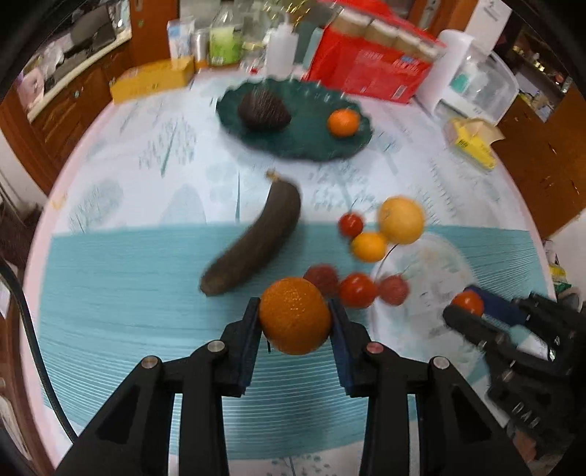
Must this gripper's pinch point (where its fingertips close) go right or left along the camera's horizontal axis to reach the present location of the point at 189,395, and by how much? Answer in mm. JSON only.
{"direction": "left", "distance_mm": 30}

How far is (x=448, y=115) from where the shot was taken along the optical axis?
403mm

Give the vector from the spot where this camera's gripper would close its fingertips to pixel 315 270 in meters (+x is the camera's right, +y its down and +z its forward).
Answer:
(0.020, -0.017, 0.054)

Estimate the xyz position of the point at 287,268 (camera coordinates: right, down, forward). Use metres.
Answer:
(-0.004, 0.018, 0.207)

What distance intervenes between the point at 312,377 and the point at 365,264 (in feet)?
0.399

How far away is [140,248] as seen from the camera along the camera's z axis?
18.9 cm

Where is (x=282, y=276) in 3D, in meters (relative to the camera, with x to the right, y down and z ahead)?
(-0.008, 0.026, 0.202)

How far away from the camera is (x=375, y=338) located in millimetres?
190

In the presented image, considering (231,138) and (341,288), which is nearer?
(341,288)

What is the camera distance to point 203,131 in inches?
10.67

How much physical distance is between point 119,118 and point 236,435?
50.4 centimetres

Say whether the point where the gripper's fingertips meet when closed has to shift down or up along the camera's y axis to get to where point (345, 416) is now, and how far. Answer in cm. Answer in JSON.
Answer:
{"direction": "down", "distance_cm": 11.4}

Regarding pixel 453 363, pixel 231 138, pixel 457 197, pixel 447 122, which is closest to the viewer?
pixel 453 363

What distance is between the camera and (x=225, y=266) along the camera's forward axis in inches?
6.68

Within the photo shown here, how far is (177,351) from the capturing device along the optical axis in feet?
0.520

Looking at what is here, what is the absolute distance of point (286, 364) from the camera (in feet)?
0.558

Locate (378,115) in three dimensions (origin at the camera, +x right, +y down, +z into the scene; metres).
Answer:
(0.172, -0.265, 0.367)

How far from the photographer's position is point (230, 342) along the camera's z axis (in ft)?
0.270

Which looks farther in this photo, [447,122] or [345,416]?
[447,122]

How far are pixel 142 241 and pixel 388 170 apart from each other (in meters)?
0.326

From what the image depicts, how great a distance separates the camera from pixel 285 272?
0.204m

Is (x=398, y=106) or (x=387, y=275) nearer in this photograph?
(x=387, y=275)

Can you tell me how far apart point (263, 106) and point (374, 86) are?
301 millimetres

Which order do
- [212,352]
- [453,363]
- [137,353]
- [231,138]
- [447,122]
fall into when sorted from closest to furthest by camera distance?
[212,352] < [137,353] < [453,363] < [231,138] < [447,122]

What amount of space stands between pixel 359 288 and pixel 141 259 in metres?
0.205

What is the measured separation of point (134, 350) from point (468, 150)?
65.1 cm

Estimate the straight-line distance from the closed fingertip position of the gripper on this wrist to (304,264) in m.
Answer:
0.083
